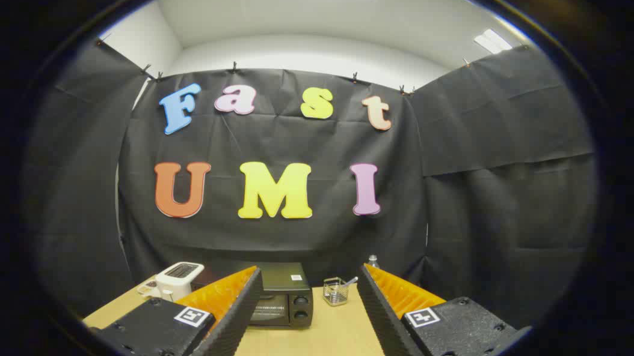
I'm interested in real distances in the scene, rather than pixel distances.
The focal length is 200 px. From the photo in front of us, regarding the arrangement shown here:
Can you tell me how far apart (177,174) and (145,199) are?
0.803ft

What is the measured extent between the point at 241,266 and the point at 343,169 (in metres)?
0.729

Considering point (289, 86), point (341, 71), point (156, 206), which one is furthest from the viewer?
point (341, 71)

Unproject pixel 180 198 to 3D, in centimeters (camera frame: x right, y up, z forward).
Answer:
(-65.5, -9.4, 77.7)

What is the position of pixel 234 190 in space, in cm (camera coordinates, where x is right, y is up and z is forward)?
(-38.8, -5.8, 86.7)

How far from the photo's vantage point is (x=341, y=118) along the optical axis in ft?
3.678

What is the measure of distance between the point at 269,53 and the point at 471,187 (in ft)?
5.336

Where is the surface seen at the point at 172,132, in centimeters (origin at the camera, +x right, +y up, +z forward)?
(-79.3, 31.9, 85.6)

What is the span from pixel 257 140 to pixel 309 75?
25.18 inches

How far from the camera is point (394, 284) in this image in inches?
3.89

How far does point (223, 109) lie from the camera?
0.964m

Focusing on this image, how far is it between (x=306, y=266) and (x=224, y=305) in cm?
86.1

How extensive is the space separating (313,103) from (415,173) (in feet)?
2.542

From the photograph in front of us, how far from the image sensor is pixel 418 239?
986mm

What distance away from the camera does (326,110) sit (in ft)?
3.642

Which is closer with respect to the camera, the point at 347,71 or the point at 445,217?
the point at 445,217

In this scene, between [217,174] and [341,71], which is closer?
[217,174]

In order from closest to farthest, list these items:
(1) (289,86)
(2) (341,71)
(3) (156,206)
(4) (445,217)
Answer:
(3) (156,206), (4) (445,217), (1) (289,86), (2) (341,71)

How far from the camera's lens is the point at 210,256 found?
2.388 ft

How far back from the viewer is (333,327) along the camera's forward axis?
0.426 metres

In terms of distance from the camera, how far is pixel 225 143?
36.41 inches

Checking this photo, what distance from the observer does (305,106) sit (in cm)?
108.4

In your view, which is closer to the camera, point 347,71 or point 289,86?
point 289,86
